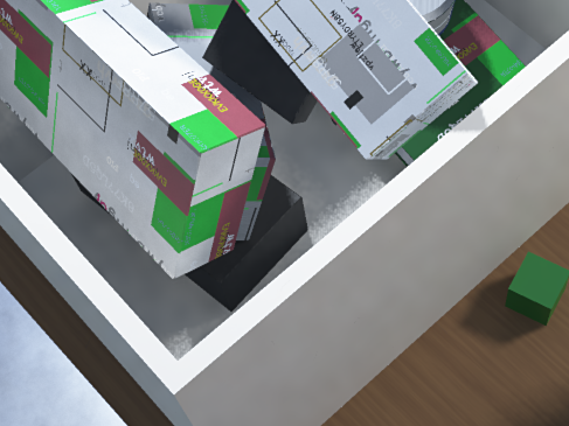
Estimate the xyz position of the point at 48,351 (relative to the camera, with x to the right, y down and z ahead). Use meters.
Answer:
(-0.329, 0.194, 1.584)

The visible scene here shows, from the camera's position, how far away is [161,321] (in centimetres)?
77.5

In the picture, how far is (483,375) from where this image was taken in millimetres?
738

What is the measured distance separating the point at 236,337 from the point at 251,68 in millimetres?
211

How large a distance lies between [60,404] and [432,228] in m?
1.04

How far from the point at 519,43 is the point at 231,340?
42.0 cm

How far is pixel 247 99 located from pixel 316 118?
14.5 cm

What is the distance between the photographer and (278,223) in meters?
0.74

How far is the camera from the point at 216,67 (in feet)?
2.28

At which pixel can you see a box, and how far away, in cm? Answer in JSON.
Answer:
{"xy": [124, 109], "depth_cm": 59.7}

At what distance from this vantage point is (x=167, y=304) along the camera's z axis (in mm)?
781

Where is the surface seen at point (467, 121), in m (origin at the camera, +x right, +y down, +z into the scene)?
(0.093, -0.046, 0.572)

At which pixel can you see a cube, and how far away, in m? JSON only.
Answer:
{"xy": [536, 288], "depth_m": 0.729}

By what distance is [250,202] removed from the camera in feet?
2.31

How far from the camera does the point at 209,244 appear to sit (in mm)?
626

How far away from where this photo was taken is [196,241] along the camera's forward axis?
0.61 m
